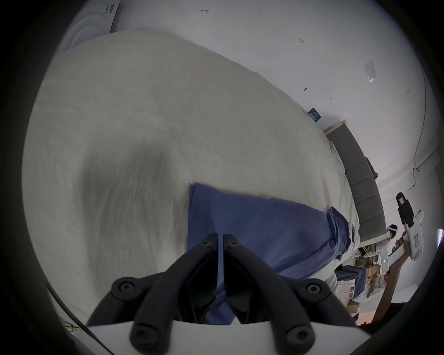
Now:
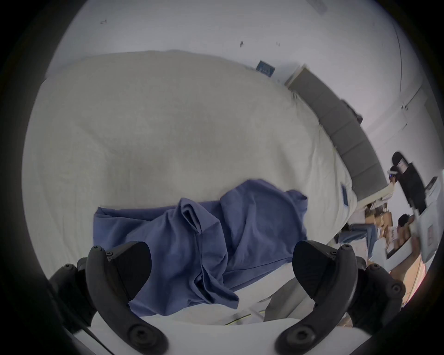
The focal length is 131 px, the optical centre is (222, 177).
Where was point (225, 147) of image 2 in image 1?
[313, 180]
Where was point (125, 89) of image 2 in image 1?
[253, 101]
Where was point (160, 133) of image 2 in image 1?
[290, 158]
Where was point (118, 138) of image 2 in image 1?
[271, 148]
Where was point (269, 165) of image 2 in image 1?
[326, 198]
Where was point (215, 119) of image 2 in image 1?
[306, 158]
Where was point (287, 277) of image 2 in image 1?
[327, 274]
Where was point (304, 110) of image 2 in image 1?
[336, 160]
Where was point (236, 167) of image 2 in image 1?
[318, 195]
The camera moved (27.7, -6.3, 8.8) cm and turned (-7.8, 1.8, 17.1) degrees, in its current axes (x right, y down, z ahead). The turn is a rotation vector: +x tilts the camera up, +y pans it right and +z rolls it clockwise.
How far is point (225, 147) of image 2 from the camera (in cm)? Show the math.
Match in image 1: (313, 180)
Lens distortion: too large to triangulate
Depth by eye ≈ 29.5 cm
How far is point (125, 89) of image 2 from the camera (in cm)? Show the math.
Match in image 1: (253, 101)
Lens distortion: too large to triangulate
Depth by eye ≈ 24.5 cm
